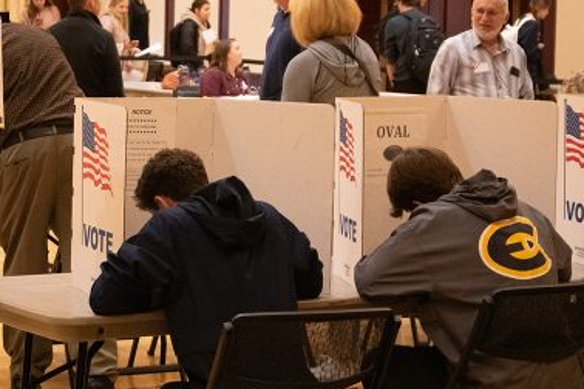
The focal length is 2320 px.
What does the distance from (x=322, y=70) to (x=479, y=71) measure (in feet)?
5.89

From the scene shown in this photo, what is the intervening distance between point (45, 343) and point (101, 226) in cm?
207

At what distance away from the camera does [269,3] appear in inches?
974

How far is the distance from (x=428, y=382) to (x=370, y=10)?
58.6ft

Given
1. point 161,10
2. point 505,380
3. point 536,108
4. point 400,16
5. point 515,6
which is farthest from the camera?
point 161,10

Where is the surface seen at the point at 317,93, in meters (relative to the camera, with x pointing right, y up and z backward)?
(0.09, 0.34, -7.83)

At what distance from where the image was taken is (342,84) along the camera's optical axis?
7.83m

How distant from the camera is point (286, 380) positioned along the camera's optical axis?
15.8ft

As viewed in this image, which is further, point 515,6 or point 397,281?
point 515,6

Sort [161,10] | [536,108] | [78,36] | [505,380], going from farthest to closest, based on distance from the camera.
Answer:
[161,10], [78,36], [536,108], [505,380]

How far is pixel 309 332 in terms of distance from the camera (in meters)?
4.81

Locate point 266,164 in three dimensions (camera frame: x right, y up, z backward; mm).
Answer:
(-68, 80, -6191)

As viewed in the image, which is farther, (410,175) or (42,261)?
(42,261)

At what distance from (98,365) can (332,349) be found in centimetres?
304

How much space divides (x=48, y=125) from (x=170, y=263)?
2415 mm

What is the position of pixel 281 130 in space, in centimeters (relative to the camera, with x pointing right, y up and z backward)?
(-3, 17, -614)

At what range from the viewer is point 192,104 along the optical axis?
242 inches

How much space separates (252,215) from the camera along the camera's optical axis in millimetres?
5135

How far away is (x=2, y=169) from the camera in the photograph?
7441 mm

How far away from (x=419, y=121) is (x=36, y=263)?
60.1 inches

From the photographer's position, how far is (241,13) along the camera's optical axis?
1001 inches

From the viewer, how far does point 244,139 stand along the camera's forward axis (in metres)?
6.22
